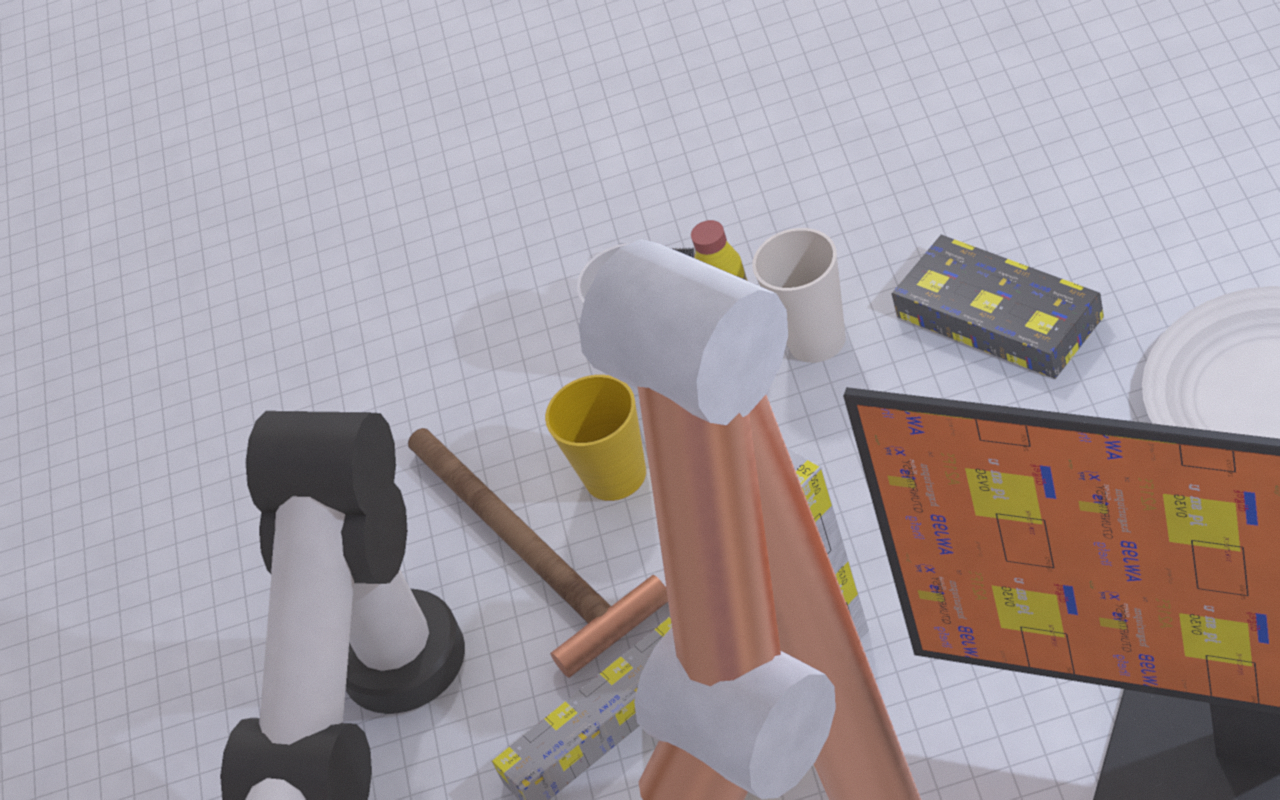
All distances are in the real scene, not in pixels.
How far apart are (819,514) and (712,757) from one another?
624mm

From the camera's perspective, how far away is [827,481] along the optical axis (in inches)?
86.54

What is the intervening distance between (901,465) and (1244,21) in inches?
35.56

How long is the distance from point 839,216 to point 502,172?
14.46 inches

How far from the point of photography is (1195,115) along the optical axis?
7.810ft

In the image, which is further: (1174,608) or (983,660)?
(983,660)

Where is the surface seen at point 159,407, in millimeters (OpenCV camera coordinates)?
(-466, 7, 2456)

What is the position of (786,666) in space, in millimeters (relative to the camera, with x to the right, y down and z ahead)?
(78, 141, 1344)

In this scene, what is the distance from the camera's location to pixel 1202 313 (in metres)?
2.192

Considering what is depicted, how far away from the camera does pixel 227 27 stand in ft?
9.277

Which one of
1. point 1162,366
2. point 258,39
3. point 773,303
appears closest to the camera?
point 773,303

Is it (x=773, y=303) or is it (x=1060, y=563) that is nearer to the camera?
(x=773, y=303)

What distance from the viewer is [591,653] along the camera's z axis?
2.117 m

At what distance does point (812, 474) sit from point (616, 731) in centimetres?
29.4

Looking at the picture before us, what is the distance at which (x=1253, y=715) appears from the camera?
1859mm

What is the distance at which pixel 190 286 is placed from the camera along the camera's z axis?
2.560 metres

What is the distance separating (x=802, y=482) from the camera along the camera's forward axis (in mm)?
1920
